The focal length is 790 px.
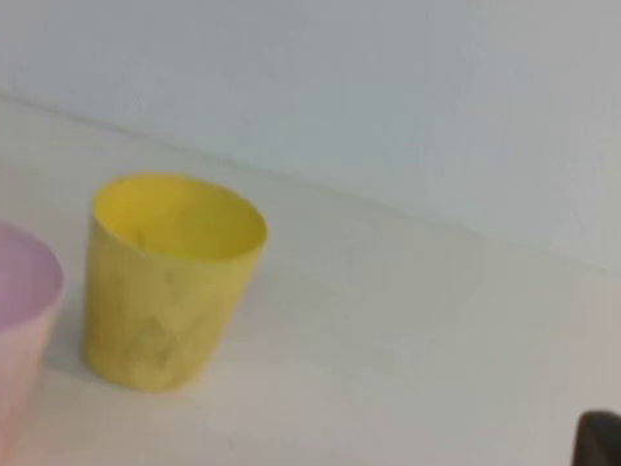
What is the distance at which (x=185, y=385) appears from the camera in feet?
1.228

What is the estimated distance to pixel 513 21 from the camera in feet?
1.851

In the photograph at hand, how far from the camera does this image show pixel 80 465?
31.6 centimetres

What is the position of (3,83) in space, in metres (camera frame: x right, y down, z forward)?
(-0.230, -0.111, 0.601)

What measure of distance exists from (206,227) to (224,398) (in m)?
0.083

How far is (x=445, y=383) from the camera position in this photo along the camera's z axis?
44.1 cm

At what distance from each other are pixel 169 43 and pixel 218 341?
287 millimetres

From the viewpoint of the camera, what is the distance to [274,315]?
1.467 ft

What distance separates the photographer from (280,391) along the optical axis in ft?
1.286

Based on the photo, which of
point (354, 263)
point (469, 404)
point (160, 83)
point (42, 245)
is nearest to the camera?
point (42, 245)

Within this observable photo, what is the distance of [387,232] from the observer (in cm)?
58.7

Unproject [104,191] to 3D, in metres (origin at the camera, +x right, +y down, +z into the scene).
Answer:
(-0.090, -0.018, 0.347)

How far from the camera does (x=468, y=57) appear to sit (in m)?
0.579

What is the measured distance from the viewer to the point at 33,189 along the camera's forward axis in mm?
503

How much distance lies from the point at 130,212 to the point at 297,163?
0.269 meters

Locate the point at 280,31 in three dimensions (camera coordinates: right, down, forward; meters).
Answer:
(-0.021, -0.145, 0.575)

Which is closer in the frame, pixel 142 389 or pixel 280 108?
pixel 142 389

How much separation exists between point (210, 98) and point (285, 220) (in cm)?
11.9

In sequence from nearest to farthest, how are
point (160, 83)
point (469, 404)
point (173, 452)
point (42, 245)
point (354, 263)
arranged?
1. point (42, 245)
2. point (173, 452)
3. point (469, 404)
4. point (354, 263)
5. point (160, 83)

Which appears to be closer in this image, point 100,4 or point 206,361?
point 206,361

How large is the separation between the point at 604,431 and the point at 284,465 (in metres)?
0.261

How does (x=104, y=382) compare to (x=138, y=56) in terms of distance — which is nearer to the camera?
(x=104, y=382)

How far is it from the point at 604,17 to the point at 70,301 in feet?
1.340
